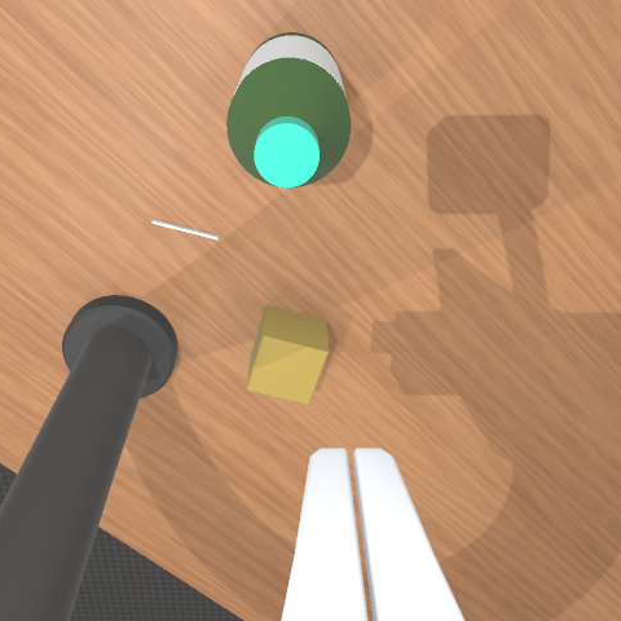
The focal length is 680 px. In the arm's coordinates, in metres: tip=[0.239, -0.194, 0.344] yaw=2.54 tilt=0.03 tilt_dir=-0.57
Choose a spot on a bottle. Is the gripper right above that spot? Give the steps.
Bottle: at (289, 113)
Where the gripper would land: (316, 83)
Gap right in the picture ≈ -0.013 m
Gap up in the picture ≈ -0.010 m
Picture right, in the arm's axes = (cos(yaw), sin(yaw)) = (cos(2.54), sin(2.54)) = (-0.824, 0.566)
Picture up, in the arm's axes = (-sin(yaw), cos(yaw)) = (-0.566, -0.824)
Move = gap right * picture right + gap up * picture up = -0.013 * (-0.824, 0.566) + (-0.010) * (-0.566, -0.824) = (0.016, 0.001) m
New position = tip + move = (0.239, -0.194) + (0.016, 0.001) = (0.255, -0.193) m
Length of the move = sqrt(0.016^2 + 0.001^2) = 0.016 m
Lined up (within 0.02 m)? 0.016 < 0.02, so yes
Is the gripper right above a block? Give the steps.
Block: at (287, 355)
Where the gripper would land: (316, 83)
Gap right in the picture ≈ -0.014 m
Gap up in the picture ≈ -0.208 m
Picture right, in the arm's axes = (cos(yaw), sin(yaw)) = (cos(2.54), sin(2.54)) = (-0.824, 0.566)
Picture up, in the arm's axes = (-sin(yaw), cos(yaw)) = (-0.566, -0.824)
Move = gap right * picture right + gap up * picture up = -0.014 * (-0.824, 0.566) + (-0.208) * (-0.566, -0.824) = (0.129, 0.163) m
New position = tip + move = (0.239, -0.194) + (0.129, 0.163) = (0.368, -0.031) m
Length of the move = sqrt(0.129^2 + 0.163^2) = 0.208 m
Lined up (within 0.02 m)? 0.208 >= 0.02, so no
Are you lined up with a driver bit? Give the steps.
Driver bit: at (185, 229)
Where the gripper would land: (316, 83)
Gap right in the picture ≈ -0.092 m
Gap up in the picture ≈ -0.130 m
Picture right, in the arm's axes = (cos(yaw), sin(yaw)) = (cos(2.54), sin(2.54)) = (-0.824, 0.566)
Picture up, in the arm's axes = (-sin(yaw), cos(yaw)) = (-0.566, -0.824)
Move = gap right * picture right + gap up * picture up = -0.092 * (-0.824, 0.566) + (-0.130) * (-0.566, -0.824) = (0.149, 0.055) m
New position = tip + move = (0.239, -0.194) + (0.149, 0.055) = (0.388, -0.139) m
Length of the move = sqrt(0.149^2 + 0.055^2) = 0.159 m
Lined up (within 0.02 m)? 0.159 >= 0.02, so no
